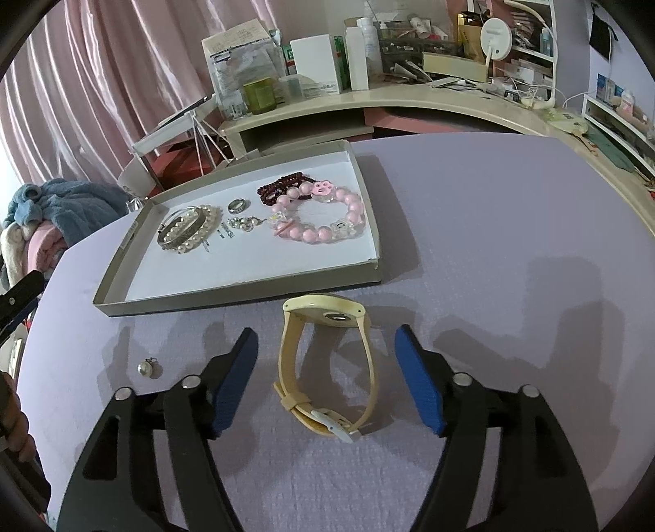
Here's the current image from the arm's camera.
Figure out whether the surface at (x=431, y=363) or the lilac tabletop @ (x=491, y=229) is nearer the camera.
the surface at (x=431, y=363)
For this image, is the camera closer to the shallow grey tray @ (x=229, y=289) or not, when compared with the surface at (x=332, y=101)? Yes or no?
yes
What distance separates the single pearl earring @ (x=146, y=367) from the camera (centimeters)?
15.4 cm
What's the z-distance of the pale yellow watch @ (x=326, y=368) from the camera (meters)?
0.143 m
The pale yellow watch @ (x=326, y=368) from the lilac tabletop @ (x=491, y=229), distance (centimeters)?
17.5 cm
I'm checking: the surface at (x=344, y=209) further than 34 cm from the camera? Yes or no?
no
